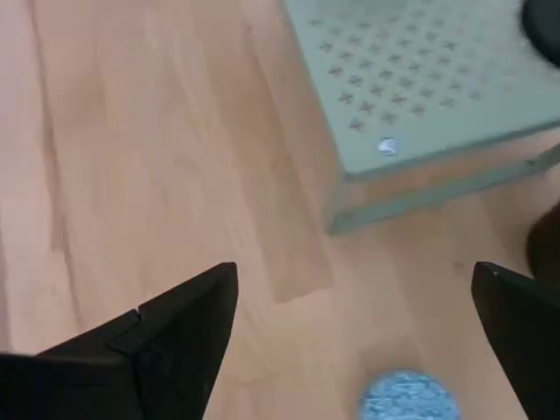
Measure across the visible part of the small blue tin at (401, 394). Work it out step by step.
True size ~ 5.7 cm
Edges: (361, 394), (450, 394)
Apparent size = 450 - 361 = 89 px
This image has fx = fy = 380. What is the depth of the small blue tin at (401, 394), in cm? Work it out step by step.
Depth = focal length * true size / apparent size = 380 * 5.7 / 89 = 24.3 cm
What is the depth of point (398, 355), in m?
0.275
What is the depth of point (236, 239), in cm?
29.7
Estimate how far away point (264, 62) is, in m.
0.351
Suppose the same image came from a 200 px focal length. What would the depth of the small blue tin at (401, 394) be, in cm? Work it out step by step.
Depth = focal length * true size / apparent size = 200 * 5.7 / 89 = 12.8 cm
